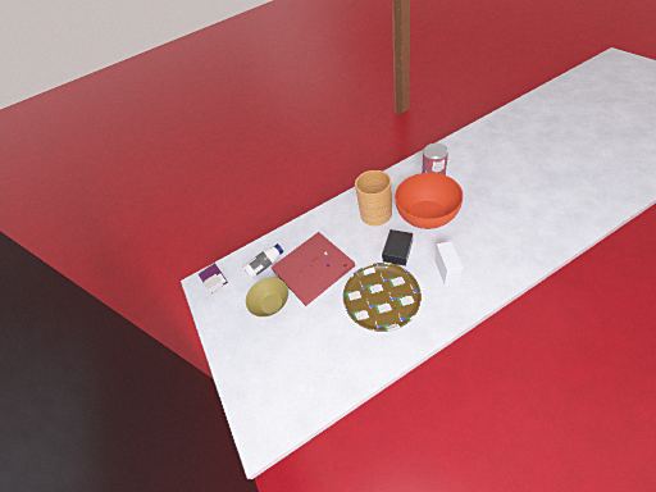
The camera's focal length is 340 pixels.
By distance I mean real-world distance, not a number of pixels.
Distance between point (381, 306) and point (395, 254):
13.6 cm
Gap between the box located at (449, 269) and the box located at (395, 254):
6.3 cm
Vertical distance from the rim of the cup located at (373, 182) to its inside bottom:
11.7 cm
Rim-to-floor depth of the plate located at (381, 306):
1.2 cm
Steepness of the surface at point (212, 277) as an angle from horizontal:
1°
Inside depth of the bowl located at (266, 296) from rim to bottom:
3.6 cm
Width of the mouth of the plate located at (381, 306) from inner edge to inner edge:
17.4 cm
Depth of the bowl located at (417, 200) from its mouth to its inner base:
7.2 cm
